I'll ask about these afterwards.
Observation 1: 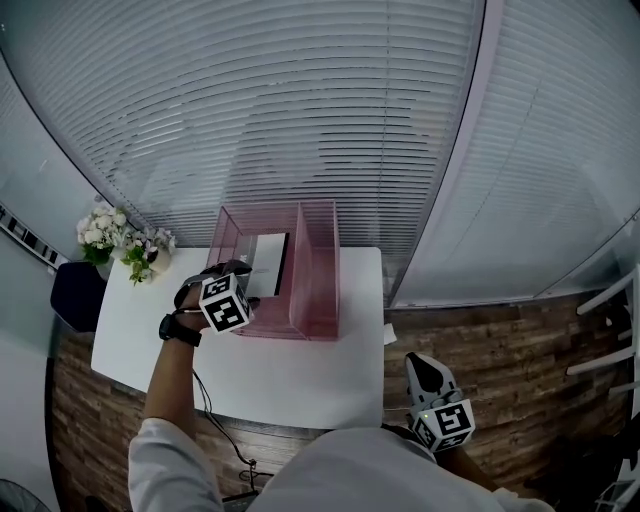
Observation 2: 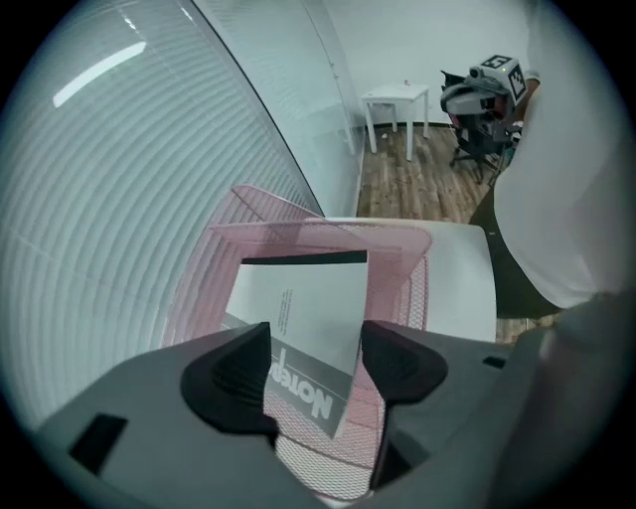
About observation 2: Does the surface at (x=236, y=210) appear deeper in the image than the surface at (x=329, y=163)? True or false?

false

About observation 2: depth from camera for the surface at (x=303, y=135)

approx. 20.9 inches

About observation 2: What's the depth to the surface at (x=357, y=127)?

approx. 57.4 inches

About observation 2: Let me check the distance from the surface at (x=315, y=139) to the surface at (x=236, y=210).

approx. 23.9 inches

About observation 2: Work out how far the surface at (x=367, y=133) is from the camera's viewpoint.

approx. 77.9 inches

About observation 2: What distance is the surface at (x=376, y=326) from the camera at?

approx. 2.8 inches

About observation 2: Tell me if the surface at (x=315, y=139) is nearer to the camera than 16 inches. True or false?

false

